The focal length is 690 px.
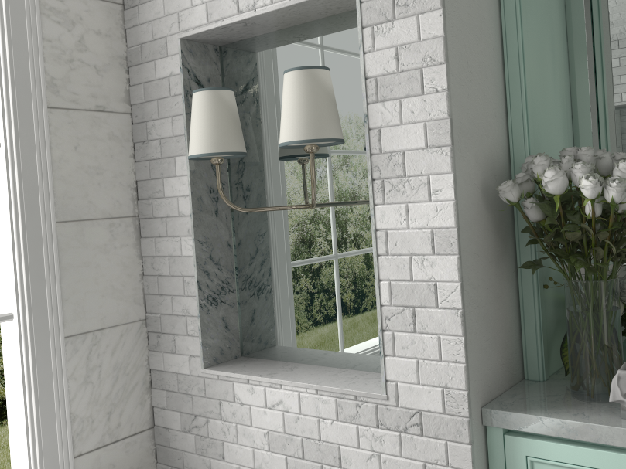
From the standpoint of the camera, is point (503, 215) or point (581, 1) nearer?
point (503, 215)

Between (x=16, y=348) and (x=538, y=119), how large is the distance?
5.57ft

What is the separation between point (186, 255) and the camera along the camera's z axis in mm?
2276

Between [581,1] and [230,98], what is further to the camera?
[581,1]

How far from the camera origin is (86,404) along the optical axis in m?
2.23

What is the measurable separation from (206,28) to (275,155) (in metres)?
0.46

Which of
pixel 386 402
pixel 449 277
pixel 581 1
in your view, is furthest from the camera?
pixel 581 1

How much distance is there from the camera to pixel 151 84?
2.31 metres

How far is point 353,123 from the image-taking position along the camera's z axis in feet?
6.73

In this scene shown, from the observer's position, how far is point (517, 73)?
1.92m

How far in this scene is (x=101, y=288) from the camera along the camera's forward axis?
2.28 m

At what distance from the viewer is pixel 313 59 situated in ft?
6.95

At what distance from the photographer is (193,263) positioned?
226cm

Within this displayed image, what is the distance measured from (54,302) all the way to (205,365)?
0.52 metres

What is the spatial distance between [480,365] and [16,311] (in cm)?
135

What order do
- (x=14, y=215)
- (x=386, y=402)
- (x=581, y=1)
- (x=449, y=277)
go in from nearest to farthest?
(x=449, y=277)
(x=386, y=402)
(x=14, y=215)
(x=581, y=1)

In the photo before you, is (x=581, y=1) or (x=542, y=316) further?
(x=581, y=1)

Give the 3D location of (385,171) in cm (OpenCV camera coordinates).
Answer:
(19, -16, 179)

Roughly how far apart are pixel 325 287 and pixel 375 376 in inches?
12.6

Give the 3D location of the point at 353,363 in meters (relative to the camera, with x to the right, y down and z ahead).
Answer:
(0.12, 0.40, 2.12)

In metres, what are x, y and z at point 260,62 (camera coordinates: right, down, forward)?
(-0.17, -0.57, 2.25)

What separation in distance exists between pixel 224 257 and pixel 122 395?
1.91 ft

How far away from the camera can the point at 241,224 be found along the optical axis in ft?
7.75
